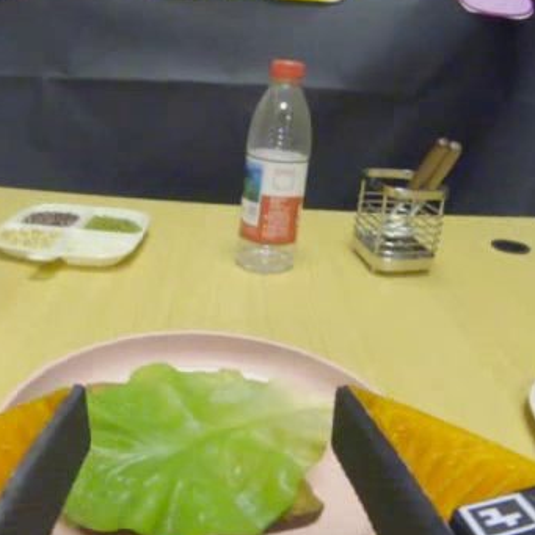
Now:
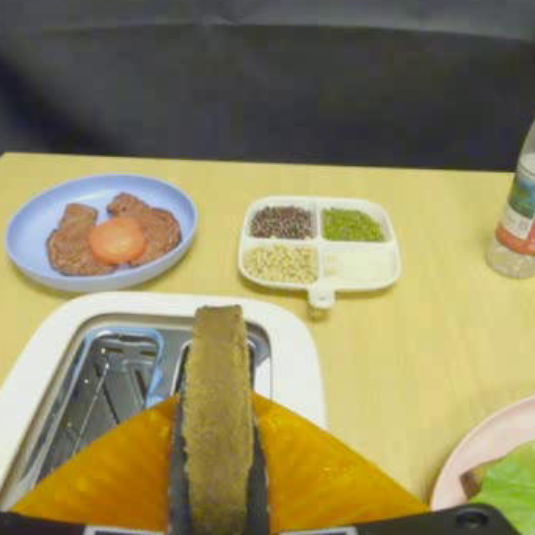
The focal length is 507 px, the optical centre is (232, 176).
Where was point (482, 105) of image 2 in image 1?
hidden
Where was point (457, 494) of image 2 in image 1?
hidden
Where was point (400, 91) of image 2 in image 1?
[209, 137]
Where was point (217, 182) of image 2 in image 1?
[20, 200]
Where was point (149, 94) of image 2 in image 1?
out of view
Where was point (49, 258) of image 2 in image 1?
out of view
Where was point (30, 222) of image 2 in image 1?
out of view
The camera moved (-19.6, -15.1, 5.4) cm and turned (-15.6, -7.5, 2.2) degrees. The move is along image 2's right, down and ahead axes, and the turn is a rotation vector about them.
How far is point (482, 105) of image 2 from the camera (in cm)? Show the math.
Same point in image 1: hidden, so can't triangulate
Estimated depth ≈ 74.3 cm
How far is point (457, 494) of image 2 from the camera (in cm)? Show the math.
Same point in image 1: hidden, so can't triangulate
Estimated depth ≈ 23.1 cm
